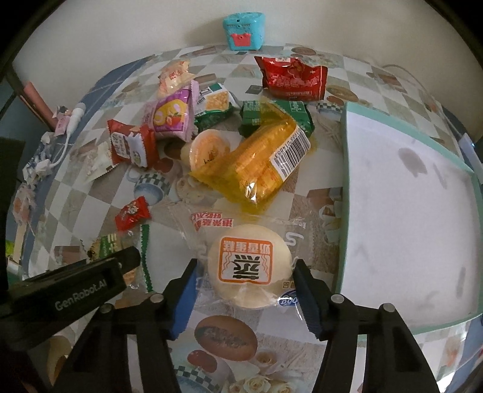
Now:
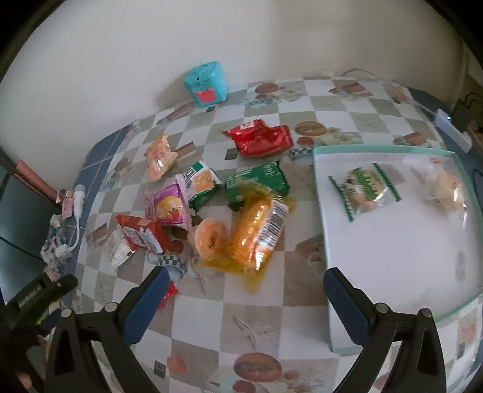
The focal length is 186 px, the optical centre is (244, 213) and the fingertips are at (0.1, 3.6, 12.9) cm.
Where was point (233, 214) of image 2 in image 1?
[242, 139]
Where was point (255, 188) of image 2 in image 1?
[276, 115]
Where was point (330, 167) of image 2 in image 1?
[360, 124]
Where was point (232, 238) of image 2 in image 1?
[238, 153]
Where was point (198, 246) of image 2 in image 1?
[192, 157]
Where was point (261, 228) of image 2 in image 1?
[279, 147]
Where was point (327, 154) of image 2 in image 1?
[357, 114]
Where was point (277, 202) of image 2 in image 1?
[301, 130]
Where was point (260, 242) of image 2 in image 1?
[273, 163]
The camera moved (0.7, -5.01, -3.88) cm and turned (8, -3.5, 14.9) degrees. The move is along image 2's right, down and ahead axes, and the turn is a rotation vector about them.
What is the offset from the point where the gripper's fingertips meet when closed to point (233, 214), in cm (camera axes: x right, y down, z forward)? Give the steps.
Match in image 1: (242, 139)
Lens distortion: small
Corrected for the turn = (242, 139) rotated by (-8, 3.5, -14.9) degrees = (238, 169)
Disparity in y = 169 − 214 = -45 px
Pixels from centre = 169 − 213 = -44 px
Depth = (focal length × move down − pixels from centre × move ahead) / disparity = (186 × (-5.01) − (-44) × (-3.88)) / (-45) = (-931.86 − 170.72) / (-45) = -1102.58 / (-45) = 24.5 cm
Right of the camera = (x − centre x) × depth / focal length = (233 − 244) × 24.5 / 186 = -1.4 cm
Down from the camera = (y − centre y) × depth / focal length = (214 − 213) × 24.5 / 186 = 0.1 cm
Offset = (right, down, depth) − fingertips = (-1.4, 0.1, 24.5) − (0.1, 3.6, 12.9) = (-1.5, -3.5, 11.6) cm
Between the fingers? no
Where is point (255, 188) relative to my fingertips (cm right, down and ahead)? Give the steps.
Match in image 1: (276, 115)
Lens distortion: too large to triangulate
Depth by eye ≈ 21.1 cm
Right of the camera = (x − centre x) × depth / focal length = (255 − 244) × 21.1 / 186 = 1.2 cm
Down from the camera = (y − centre y) × depth / focal length = (188 − 213) × 21.1 / 186 = -2.8 cm
Offset = (right, down, depth) − fingertips = (1.2, -2.8, 21.1) − (0.1, 3.6, 12.9) = (1.1, -6.4, 8.2) cm
Between the fingers? no
